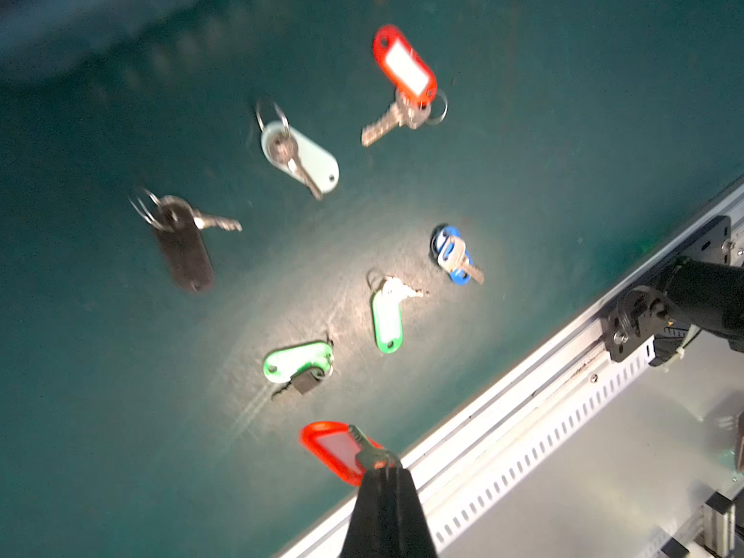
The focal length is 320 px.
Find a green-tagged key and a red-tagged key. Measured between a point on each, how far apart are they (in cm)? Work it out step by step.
Green-tagged key: pixel (395, 290), depth ≈ 24.7 cm
Red-tagged key: pixel (401, 64), depth ≈ 20.7 cm
Difference in the image plane ≈ 13.5 cm
Depth difference = 24.7 - 20.7 = 4.0 cm
Straight-line distance = √(difference in the image plane² + depth difference²) = √(13.5² + 4.0²) = 14.1 cm
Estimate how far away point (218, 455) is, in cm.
23.0
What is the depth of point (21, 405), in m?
0.181
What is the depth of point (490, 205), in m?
0.261
